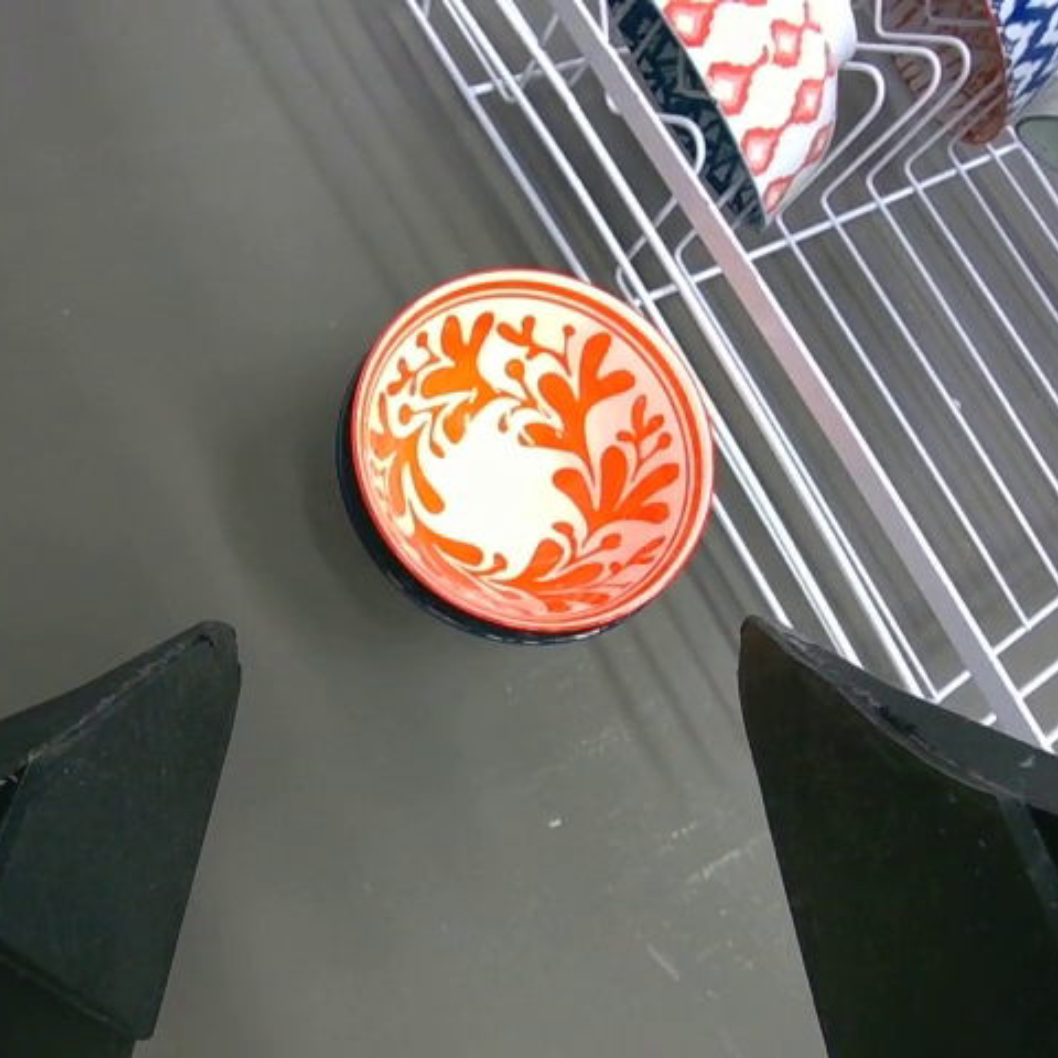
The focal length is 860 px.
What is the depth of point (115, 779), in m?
0.102
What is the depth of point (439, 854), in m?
0.288
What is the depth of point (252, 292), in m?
0.326
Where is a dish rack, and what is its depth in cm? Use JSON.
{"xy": [935, 369], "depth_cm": 40.0}
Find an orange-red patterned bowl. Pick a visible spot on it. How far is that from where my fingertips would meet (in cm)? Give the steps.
Where the fingertips would meet: pixel (484, 641), depth ≈ 14.9 cm
Orange-red patterned bowl: pixel (534, 435), depth ≈ 30.8 cm
Ahead = object depth − fingertip depth = 30.8 − 14.9 = 15.9 cm
Right of the fingertips ≈ 1.9 cm
Down from the fingertips ≈ -5.3 cm
Distance = √(ahead² + right² + down²) = √(15.9² + 1.9² + (-5.3)²) = 16.9 cm
